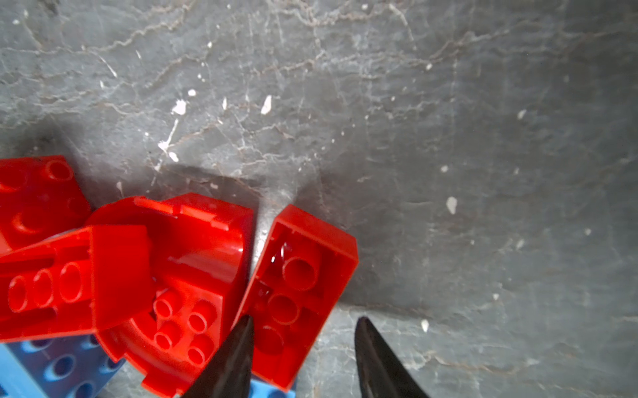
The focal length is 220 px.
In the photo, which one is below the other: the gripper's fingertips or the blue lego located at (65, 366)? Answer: the blue lego located at (65, 366)
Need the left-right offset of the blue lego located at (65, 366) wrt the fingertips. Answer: 0.117 metres left
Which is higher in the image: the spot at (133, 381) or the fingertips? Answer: the fingertips
